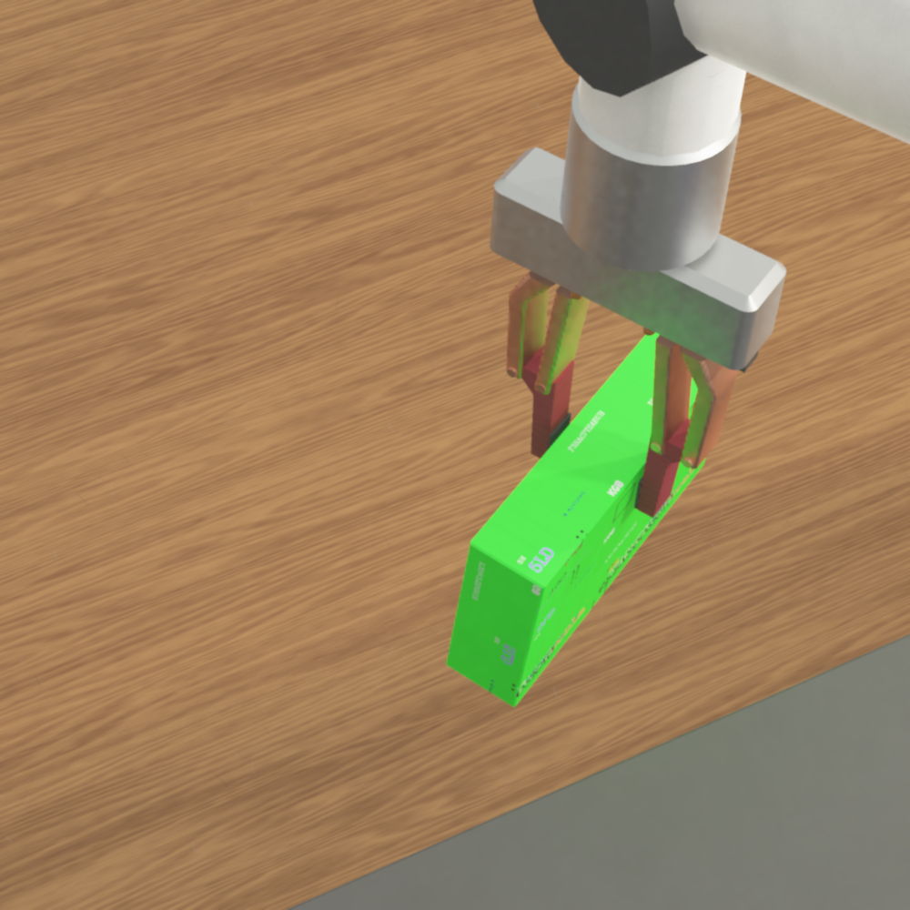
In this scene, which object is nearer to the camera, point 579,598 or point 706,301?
point 706,301

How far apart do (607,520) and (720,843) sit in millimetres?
161

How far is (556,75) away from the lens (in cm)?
271.3

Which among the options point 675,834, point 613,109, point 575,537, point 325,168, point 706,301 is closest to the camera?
point 613,109

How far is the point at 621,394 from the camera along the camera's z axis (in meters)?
0.967

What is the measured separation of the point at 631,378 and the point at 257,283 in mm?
1558

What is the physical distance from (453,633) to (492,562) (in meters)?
0.065

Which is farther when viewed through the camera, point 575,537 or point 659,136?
point 575,537

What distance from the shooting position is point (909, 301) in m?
2.465

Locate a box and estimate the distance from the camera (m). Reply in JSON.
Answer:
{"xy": [560, 537], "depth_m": 0.915}

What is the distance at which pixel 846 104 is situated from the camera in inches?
25.87

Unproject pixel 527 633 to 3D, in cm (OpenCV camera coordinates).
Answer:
(3.1, 7.6, 92.8)

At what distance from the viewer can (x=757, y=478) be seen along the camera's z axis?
2307mm

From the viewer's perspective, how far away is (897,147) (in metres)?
2.624

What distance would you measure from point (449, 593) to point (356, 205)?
570 mm

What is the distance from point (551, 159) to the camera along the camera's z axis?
876 mm

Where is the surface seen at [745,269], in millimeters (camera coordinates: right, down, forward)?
(111, -71, 841)

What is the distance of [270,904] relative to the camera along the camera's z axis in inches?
78.72
